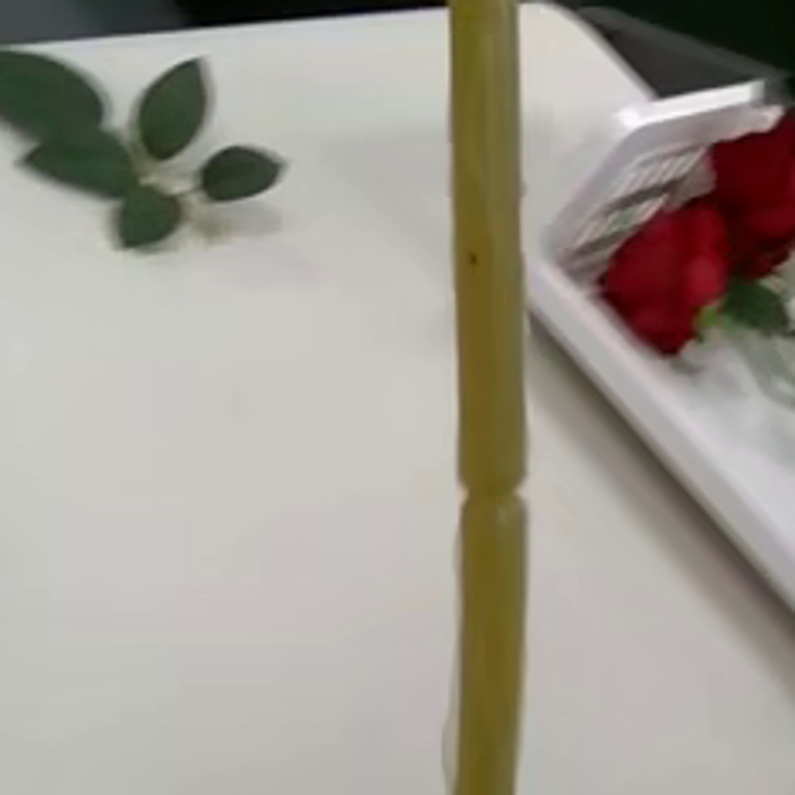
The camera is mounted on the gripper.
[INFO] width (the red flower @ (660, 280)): 82 millimeters
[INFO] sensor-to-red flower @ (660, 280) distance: 761 millimeters
